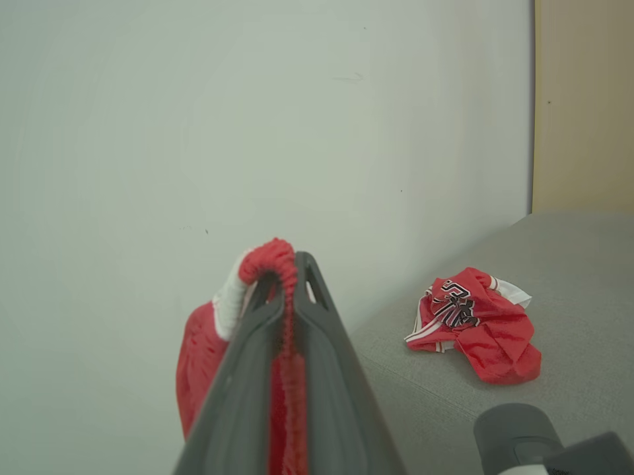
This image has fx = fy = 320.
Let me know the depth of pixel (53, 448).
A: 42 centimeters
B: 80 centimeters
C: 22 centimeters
A
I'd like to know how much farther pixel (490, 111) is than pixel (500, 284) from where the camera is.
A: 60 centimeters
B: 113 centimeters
A
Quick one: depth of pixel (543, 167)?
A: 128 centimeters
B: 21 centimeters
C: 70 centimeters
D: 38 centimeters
A
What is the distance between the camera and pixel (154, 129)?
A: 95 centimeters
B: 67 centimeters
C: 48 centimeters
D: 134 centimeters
C
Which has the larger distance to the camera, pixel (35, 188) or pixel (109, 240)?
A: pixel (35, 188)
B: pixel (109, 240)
B
